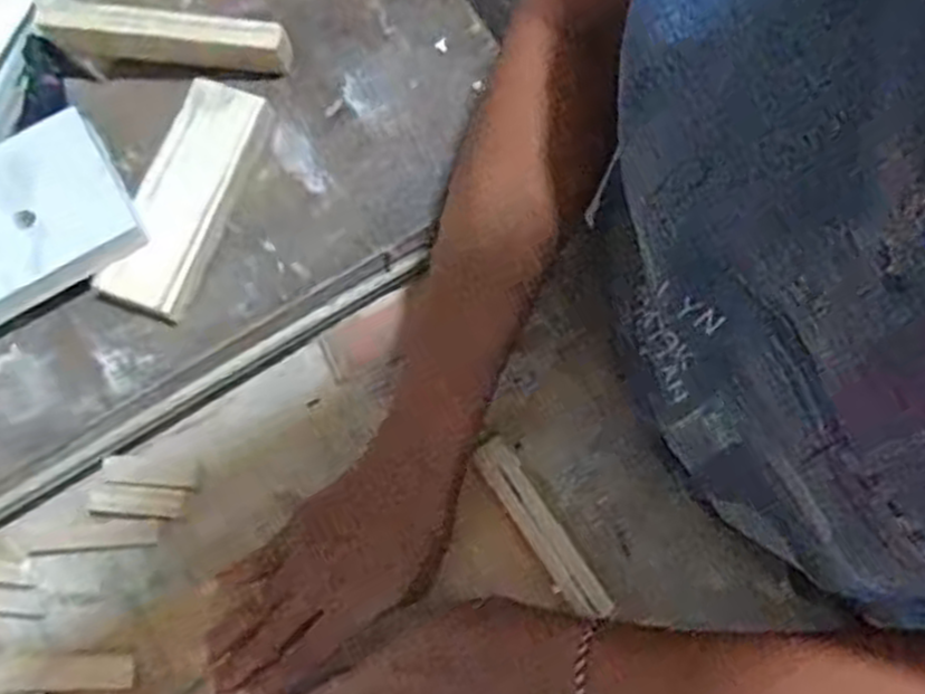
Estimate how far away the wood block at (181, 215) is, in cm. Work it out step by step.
Endpoints: (240, 89), (135, 311)
Real span ≈ 13.0 cm
Apparent span = √((240 - 135)² + (311 - 89)²) = 246 px
Focal length ≈ 880 px
Depth = focal length · real span / apparent span = 880 · 13.0 / 246 = 46.5 cm
